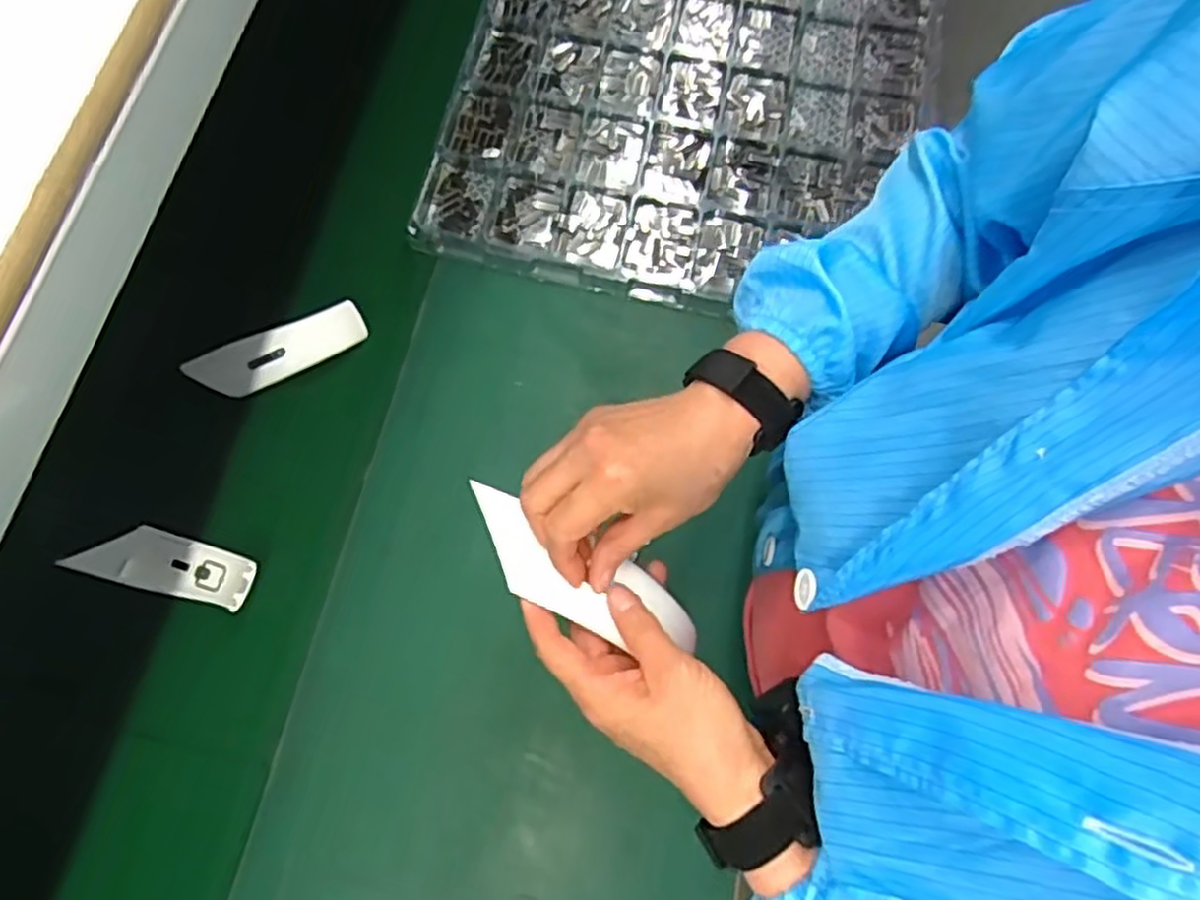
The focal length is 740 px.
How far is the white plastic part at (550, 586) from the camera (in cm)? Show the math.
Edge pixels: (469, 481), (694, 653)
Real span ≈ 16.3 cm
Apparent span = sqrt((694 - 469)^2 + (653 - 481)^2) = 283 px
Distance from the camera = focal length * real span / apparent span = 740 * 16.3 / 283 = 42.6 cm
